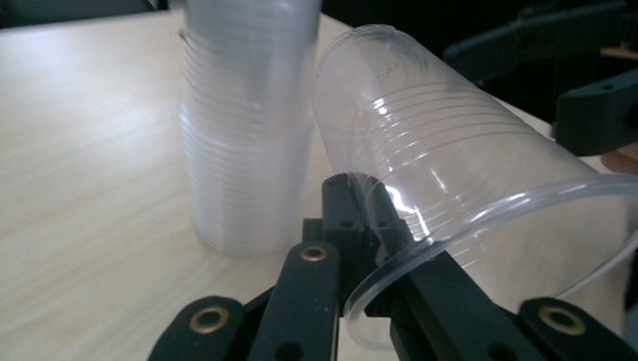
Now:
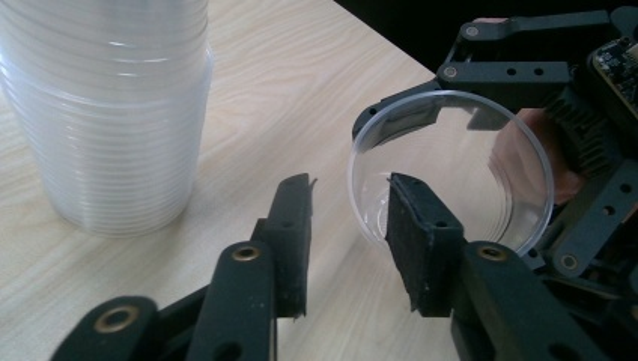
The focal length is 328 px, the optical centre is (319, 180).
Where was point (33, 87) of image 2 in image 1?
[199, 140]
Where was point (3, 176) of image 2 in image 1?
[166, 212]
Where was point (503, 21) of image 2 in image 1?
moved
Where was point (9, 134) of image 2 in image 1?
[170, 183]
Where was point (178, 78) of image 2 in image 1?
[289, 127]
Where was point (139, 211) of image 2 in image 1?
[256, 236]
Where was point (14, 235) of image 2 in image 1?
[172, 254]
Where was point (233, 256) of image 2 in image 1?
on the gripper
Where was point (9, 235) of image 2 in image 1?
[169, 254]
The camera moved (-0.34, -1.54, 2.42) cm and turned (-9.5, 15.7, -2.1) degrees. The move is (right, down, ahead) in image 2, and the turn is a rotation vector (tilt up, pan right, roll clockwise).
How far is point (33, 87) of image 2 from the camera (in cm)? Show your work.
Match in image 1: (199, 140)
Lens distortion: small
Without the rotation = (199, 140) rotated by (9.5, -15.7, 2.1) degrees = (78, 64)
Parallax in x = 78 - 33 = 45 px
Pixels from centre = 78 - 319 = -241 px
Depth = (focal length * move right - pixels from centre * move ahead) / parallax = (328 * (-0.34) - (-241) * 2.42) / 45 = (-111.52 - (-583.22)) / 45 = 471.7 / 45 = 10.5 cm
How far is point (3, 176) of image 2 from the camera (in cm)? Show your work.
Match in image 1: (166, 212)
Lens distortion: small
Without the rotation = (166, 212) rotated by (9.5, -15.7, 2.1) degrees = (37, 149)
Parallax in x = 37 - 3 = 34 px
Pixels from centre = 37 - 319 = -282 px
Depth = (focal length * move right - pixels from centre * move ahead) / parallax = (328 * (-0.34) - (-282) * 2.42) / 34 = (-111.52 - (-682.44)) / 34 = 570.92 / 34 = 16.8 cm
